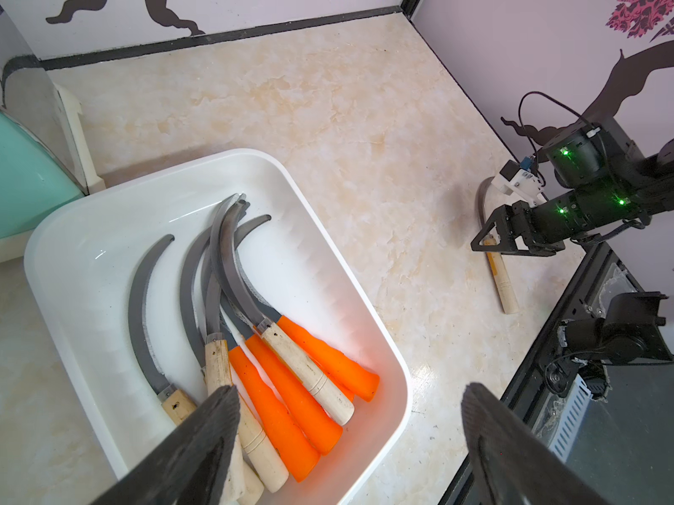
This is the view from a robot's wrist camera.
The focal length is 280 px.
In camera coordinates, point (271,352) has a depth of 332 millimetres.
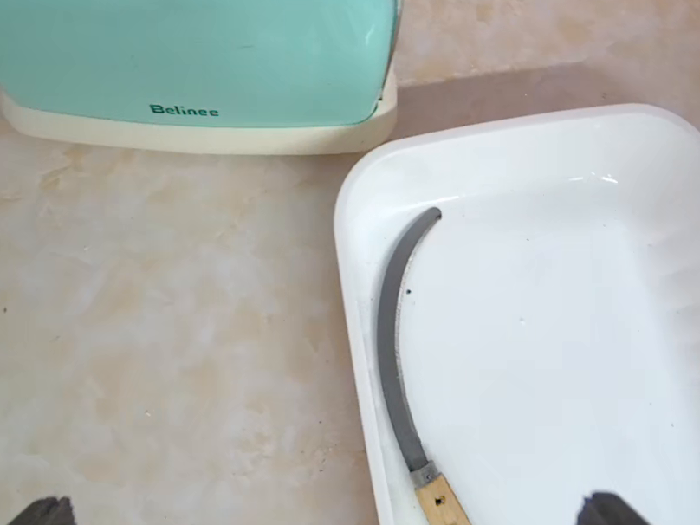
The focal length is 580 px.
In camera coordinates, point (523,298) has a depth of 410 millimetres.
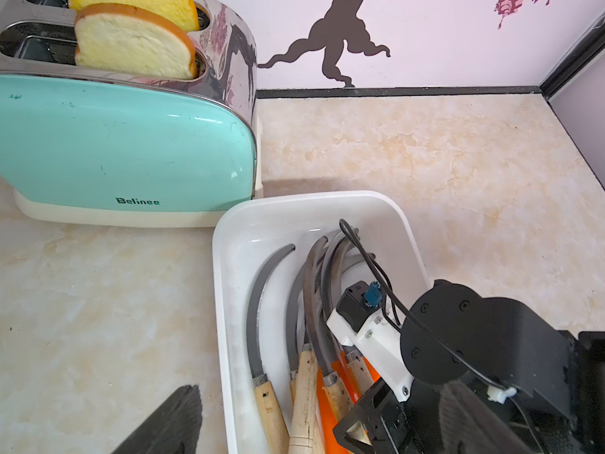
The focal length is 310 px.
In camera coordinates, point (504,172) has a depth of 588 millimetres.
